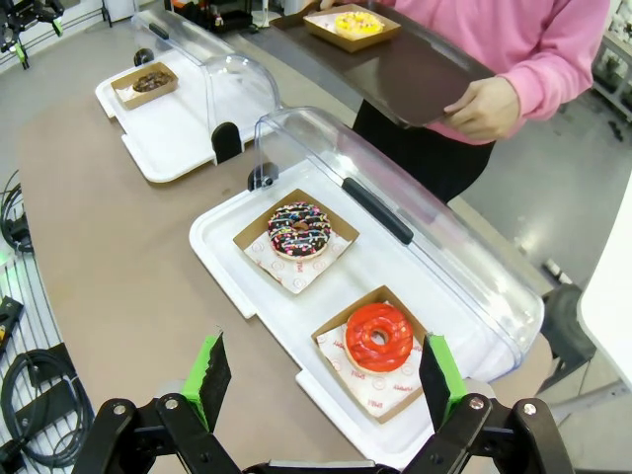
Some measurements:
deeper object, the red donut at <378, 338> vs pixel <534, 164>: pixel <534, 164>
extra camera distance pixel <328, 124> compared to pixel <431, 244>: 116 mm
distance camera to pixel <590, 156>: 2352 mm
depth at pixel <195, 27>: 588 mm
viewer distance to pixel <404, 297>: 513 mm
distance pixel <590, 156> to pixel <534, 164>: 848 mm
the red donut at <378, 338> to pixel <195, 27> straight line: 654 mm
